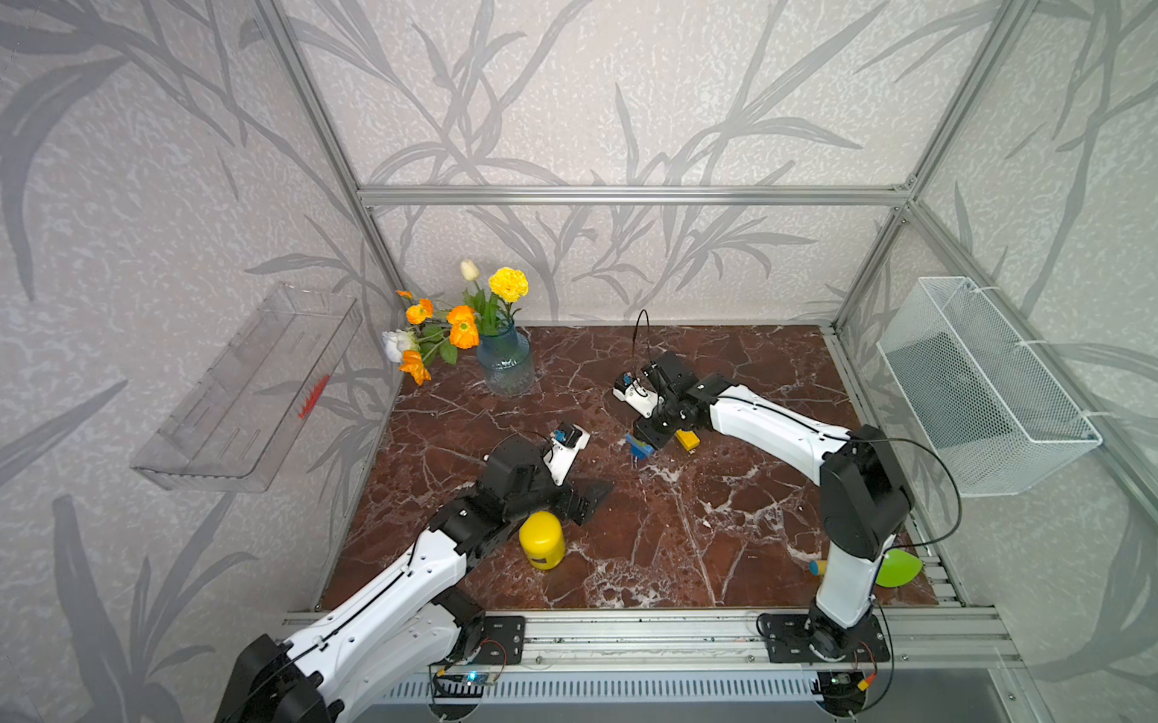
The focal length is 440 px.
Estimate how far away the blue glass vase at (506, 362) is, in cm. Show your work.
Endpoints: (482, 369), (530, 355)
True size ≈ 11.1 cm
Size in pixels = √((530 − 482)² + (369 − 355)²) = 50 px
Distance from the camera = focal length × true size ÷ size in pixels = 440 × 11.1 ÷ 50 = 97.7 cm
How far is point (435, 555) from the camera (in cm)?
52.8
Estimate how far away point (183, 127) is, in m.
0.596
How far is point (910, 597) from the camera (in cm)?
80.1
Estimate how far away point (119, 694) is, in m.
0.517
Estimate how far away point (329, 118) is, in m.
0.844
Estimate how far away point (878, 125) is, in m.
0.876
